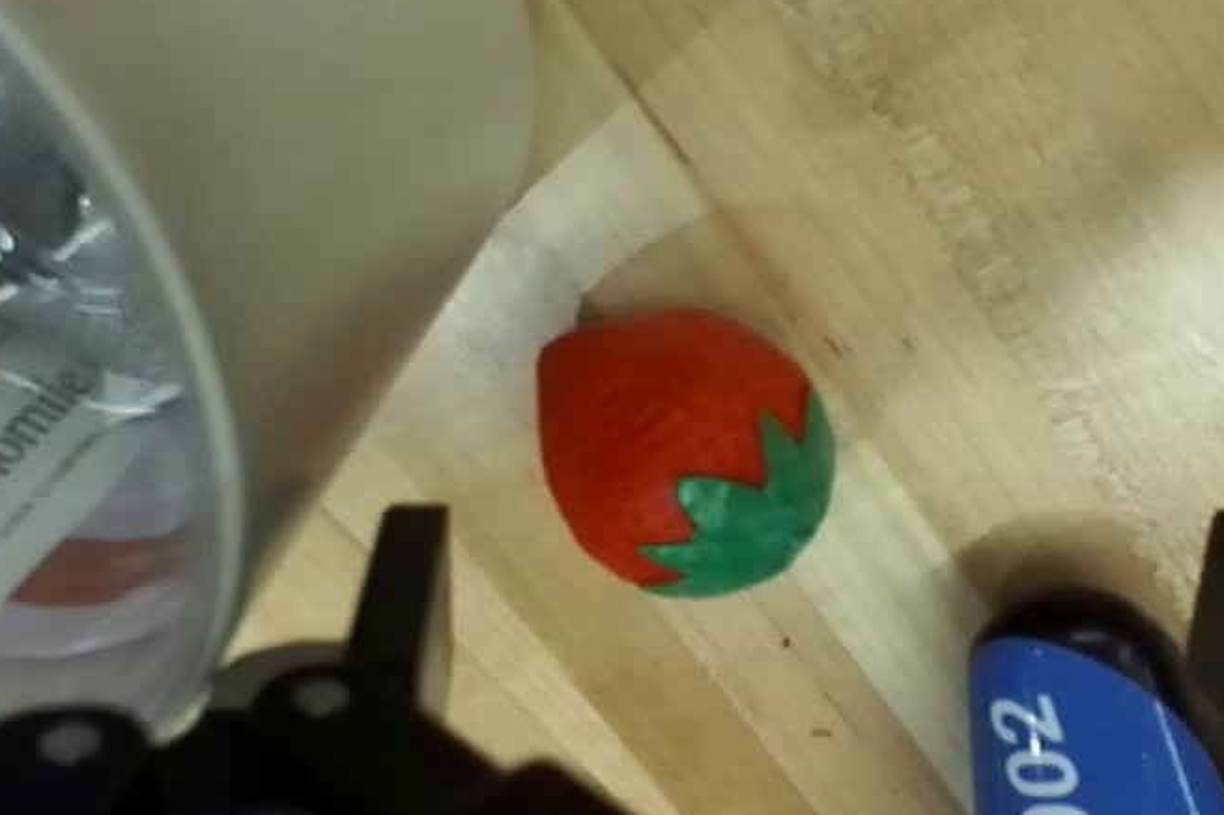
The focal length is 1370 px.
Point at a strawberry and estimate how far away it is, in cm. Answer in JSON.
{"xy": [666, 428], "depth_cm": 19.8}
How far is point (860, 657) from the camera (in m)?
0.249
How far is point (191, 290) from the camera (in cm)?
11.3
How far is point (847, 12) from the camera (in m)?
0.199
